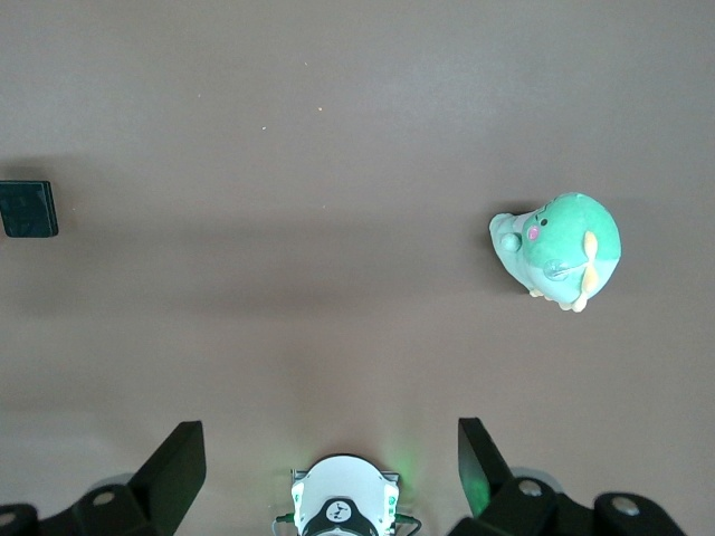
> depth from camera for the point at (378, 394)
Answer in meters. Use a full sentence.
The point at (378, 394) appears at a camera distance of 0.713 m.
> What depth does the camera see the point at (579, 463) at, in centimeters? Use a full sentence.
The estimated depth of the point at (579, 463) from the camera is 73.6 cm.
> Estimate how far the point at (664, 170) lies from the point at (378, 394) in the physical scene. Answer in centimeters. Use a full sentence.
The distance of the point at (378, 394) from the point at (664, 170) is about 53.7 cm.
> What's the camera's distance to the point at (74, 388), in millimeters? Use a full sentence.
Looking through the camera, the point at (74, 388) is about 731 mm away.
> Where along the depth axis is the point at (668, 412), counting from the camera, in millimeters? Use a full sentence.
The distance between the lens and the point at (668, 412) is 702 mm.
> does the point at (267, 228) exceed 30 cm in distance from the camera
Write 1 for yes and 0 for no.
1
